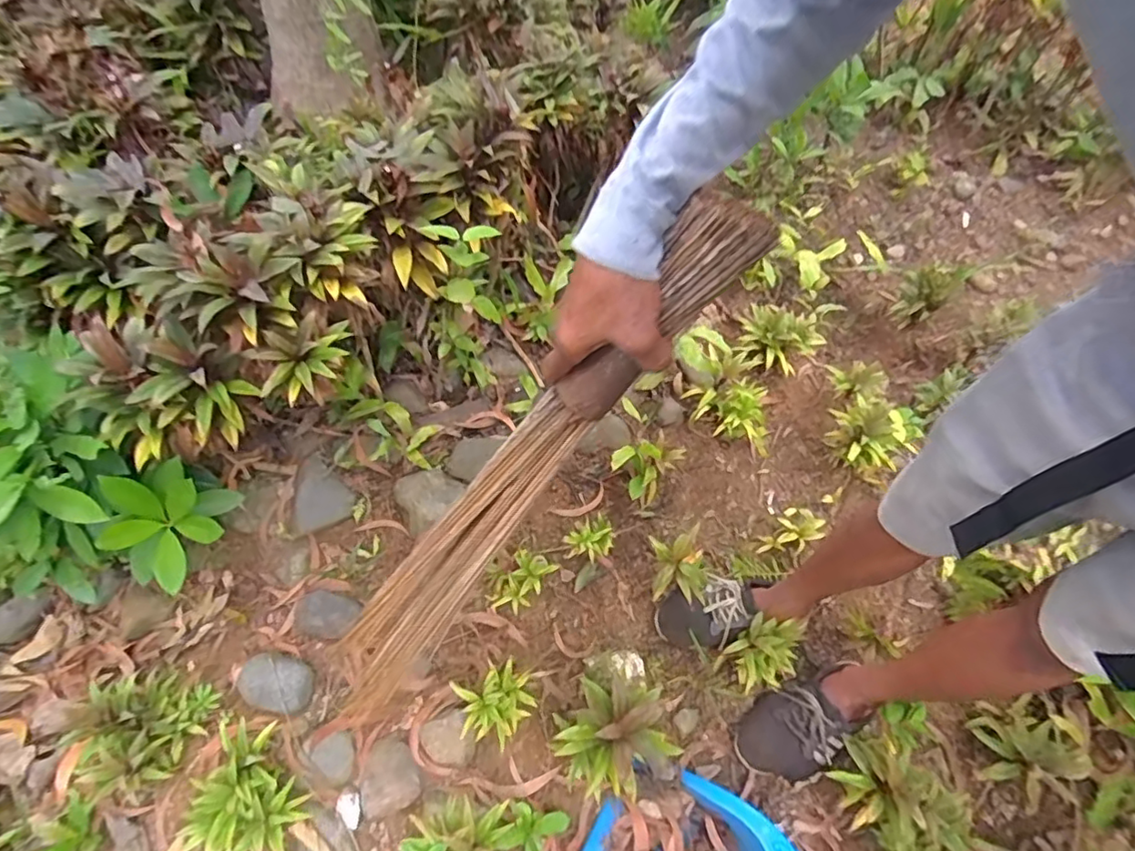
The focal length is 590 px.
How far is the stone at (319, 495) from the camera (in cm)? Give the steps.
Edge pixels: (317, 455), (317, 532)
Actual size: about 14.5 cm
Size in pixels = 532 - 455 = 77 px
Distance = focal length * actual size / size in pixels = 590 * 14.5 / 77 = 111.1 cm
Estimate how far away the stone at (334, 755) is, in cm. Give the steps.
Edge pixels: (334, 732), (334, 786)
Actual size: about 8.4 cm
Size in pixels = 786 - 732 = 54 px
Distance = focal length * actual size / size in pixels = 590 * 8.4 / 54 = 91.8 cm
